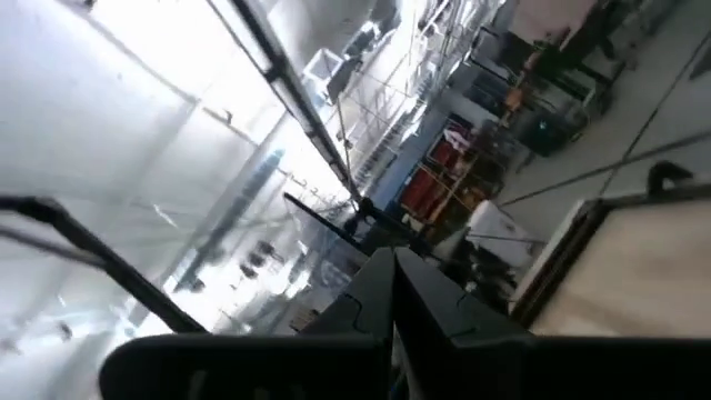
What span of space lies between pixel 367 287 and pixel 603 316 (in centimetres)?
60.2

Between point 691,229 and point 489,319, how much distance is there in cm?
61.0

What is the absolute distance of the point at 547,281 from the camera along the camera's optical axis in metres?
0.75

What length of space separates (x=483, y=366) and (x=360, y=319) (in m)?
0.02

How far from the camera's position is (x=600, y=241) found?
69.4cm

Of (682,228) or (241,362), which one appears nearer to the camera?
(241,362)

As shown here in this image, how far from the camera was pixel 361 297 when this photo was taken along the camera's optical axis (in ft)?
0.24

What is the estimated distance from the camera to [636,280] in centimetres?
52.1

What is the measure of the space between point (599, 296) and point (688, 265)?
0.472 feet

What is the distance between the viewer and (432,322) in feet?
0.22

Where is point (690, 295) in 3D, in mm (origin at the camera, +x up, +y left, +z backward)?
(-110, -389, -423)

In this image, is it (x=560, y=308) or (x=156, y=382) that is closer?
(x=156, y=382)

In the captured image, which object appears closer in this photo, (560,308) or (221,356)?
(221,356)

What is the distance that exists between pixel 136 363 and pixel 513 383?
0.130 feet

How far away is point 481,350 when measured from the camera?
5.0 cm

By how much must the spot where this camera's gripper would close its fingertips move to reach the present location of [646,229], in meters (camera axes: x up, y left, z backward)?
(-0.026, -0.455, -0.476)

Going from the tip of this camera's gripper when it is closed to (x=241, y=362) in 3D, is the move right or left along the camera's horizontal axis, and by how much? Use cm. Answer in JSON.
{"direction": "left", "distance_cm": 2.2}

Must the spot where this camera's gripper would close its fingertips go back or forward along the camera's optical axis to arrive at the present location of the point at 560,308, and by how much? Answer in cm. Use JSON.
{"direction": "forward", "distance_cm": 55.1}

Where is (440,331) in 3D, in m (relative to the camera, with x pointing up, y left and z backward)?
(-0.023, -0.014, -0.063)

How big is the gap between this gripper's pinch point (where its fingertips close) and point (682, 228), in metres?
0.60

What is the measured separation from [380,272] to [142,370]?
0.188 ft

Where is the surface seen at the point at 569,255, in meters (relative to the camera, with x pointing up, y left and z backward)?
(-0.110, -0.434, -0.747)

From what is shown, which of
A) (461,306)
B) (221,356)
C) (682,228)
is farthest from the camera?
(682,228)

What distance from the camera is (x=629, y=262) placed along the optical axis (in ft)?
1.85

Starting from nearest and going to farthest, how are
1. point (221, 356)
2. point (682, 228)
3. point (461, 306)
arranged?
point (221, 356) < point (461, 306) < point (682, 228)

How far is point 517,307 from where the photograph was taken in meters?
0.77

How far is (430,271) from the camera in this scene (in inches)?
3.42
